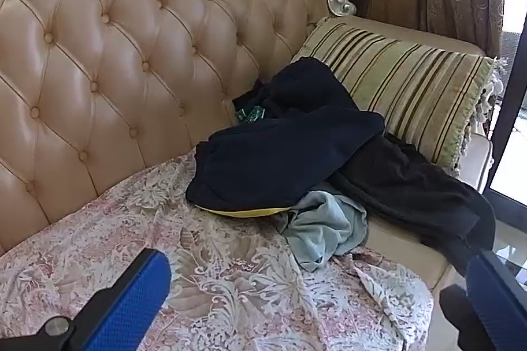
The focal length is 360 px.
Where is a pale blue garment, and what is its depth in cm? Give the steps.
Location: (325, 226)
Endpoints: (306, 194), (342, 254)
Span in the image = sqrt((342 - 306)^2 + (254 - 194)^2) = 70 px
Actual span: about 11.6 cm
Depth = focal length * actual span / span in the image = 360 * 11.6 / 70 = 59.7 cm
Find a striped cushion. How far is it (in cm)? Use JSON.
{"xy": [427, 93], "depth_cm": 77.6}
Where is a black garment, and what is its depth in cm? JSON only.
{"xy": [386, 176], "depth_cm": 65.2}
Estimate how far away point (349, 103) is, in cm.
80.3
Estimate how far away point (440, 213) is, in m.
0.620
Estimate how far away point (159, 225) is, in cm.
56.8
